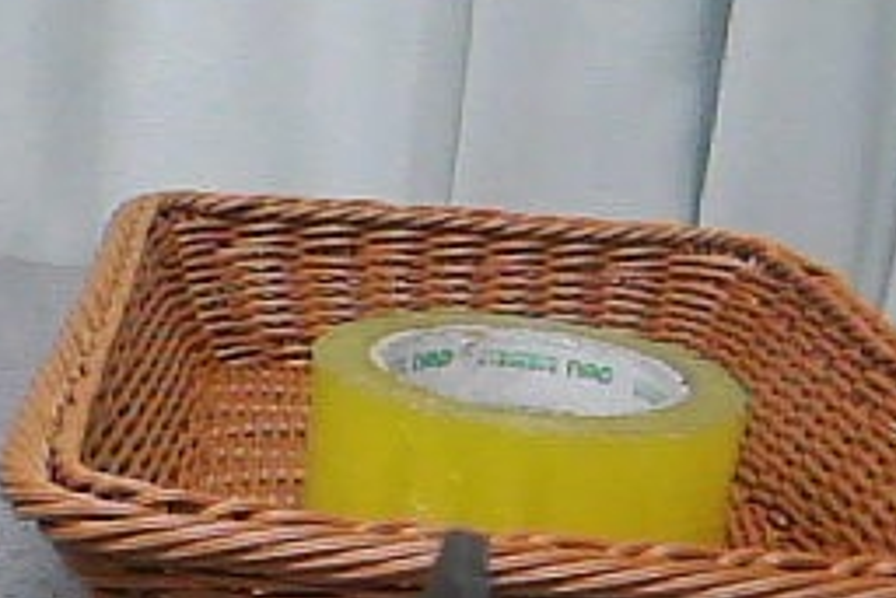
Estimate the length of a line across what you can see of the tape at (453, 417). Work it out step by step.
Physical size: about 10.3 cm
Edge pixels: (311, 404), (736, 446)
Apparent size = sqrt((736 - 311)^2 + (446 - 404)^2) = 427 px
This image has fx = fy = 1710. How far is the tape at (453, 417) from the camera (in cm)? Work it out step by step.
Depth = focal length * physical size / apparent size = 1710 * 10.3 / 427 = 41.2 cm
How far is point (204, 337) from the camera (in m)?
0.601
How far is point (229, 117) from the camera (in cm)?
77.6
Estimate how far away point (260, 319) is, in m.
0.615
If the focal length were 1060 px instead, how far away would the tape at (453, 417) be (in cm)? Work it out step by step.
Depth = focal length * physical size / apparent size = 1060 * 10.3 / 427 = 25.6 cm
